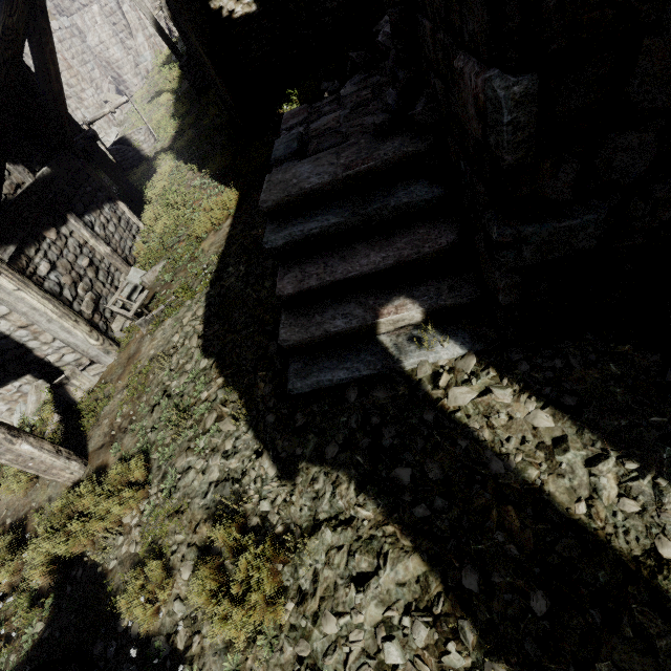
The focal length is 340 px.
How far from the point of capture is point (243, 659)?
113 inches

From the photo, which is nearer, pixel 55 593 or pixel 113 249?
pixel 55 593

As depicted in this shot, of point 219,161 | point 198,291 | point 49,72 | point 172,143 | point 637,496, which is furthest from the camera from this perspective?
point 172,143

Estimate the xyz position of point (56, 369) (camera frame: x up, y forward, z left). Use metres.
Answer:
(-0.65, 6.37, 5.31)

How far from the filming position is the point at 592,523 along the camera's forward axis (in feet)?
7.91

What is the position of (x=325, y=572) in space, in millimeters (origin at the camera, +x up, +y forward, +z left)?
(-2093, 2957, 88)

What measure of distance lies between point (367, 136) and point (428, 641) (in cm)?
529

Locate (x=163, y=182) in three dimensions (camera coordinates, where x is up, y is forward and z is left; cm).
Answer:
(493, 1084, 557)

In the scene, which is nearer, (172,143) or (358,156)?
(358,156)

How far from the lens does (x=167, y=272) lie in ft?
24.9

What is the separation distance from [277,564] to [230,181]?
28.1ft

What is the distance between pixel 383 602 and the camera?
267 centimetres

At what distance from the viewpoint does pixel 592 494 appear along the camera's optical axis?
8.18 feet

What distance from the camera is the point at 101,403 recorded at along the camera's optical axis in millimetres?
5711

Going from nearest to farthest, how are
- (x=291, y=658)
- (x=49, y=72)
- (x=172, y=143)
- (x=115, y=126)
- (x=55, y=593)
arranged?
1. (x=291, y=658)
2. (x=55, y=593)
3. (x=49, y=72)
4. (x=172, y=143)
5. (x=115, y=126)

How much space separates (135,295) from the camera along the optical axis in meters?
7.30

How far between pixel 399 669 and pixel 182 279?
688cm

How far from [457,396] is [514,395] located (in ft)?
1.61

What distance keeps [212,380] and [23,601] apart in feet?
10.9

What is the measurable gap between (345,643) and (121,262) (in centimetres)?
849

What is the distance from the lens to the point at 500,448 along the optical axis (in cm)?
287

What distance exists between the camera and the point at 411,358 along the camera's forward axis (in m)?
3.65

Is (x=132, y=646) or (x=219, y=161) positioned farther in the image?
(x=219, y=161)
